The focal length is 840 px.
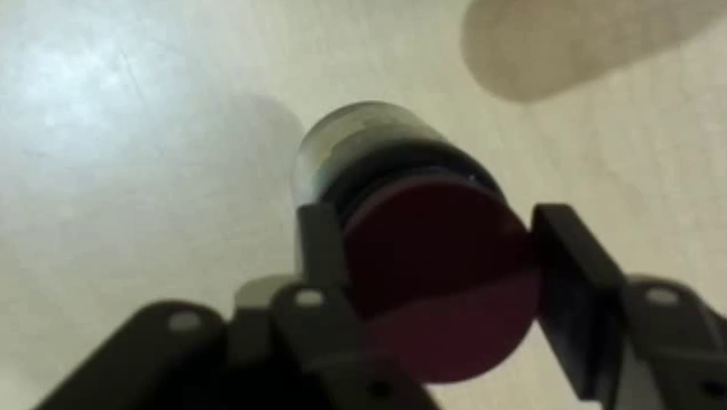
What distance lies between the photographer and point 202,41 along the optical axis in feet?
1.10

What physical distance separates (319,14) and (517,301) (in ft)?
0.62

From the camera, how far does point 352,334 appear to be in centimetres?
11.6

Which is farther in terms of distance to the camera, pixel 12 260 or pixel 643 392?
pixel 12 260

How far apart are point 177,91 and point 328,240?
8.44 inches

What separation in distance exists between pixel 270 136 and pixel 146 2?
0.241 feet

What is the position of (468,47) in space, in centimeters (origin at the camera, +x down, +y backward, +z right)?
(-6.0, -32.5, 4.0)

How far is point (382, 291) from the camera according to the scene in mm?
163

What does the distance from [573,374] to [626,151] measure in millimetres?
205

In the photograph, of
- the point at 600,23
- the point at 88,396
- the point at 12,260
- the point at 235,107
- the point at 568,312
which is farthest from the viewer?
the point at 12,260

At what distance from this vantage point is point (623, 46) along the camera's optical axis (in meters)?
0.32

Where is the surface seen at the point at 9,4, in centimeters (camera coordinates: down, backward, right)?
(-8.3, -33.5, -14.7)

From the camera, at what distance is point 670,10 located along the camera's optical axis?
1.029 feet

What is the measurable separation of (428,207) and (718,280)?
0.760 ft

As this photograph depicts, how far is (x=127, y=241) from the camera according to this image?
14.68 inches

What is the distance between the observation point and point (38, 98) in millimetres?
350

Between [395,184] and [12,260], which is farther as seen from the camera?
[12,260]

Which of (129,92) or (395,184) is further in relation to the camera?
(129,92)

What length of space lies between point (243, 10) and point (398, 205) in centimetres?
19.1

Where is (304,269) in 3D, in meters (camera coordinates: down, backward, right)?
(0.011, -0.140, -0.010)

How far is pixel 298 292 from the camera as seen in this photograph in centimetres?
12.7

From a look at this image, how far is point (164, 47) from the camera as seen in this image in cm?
33.6

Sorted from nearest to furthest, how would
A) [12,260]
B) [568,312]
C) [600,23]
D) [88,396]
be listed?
[88,396]
[568,312]
[600,23]
[12,260]
